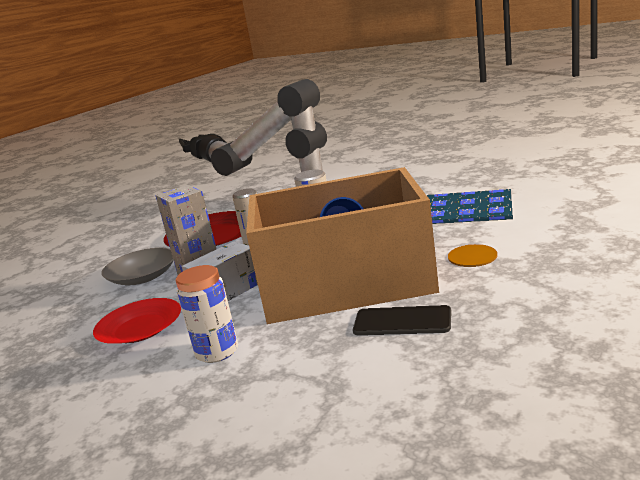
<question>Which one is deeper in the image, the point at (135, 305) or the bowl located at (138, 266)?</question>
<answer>The bowl located at (138, 266)</answer>
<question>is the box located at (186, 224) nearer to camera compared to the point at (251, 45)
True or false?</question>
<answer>True</answer>
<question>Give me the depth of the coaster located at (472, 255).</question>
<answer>46 in</answer>
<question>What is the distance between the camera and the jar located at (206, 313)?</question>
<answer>37 in</answer>
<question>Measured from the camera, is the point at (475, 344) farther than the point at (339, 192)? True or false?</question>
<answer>False</answer>
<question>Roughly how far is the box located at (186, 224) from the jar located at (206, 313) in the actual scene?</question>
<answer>11 in</answer>
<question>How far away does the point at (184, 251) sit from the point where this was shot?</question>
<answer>47 in</answer>
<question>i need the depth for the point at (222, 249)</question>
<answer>47 in</answer>
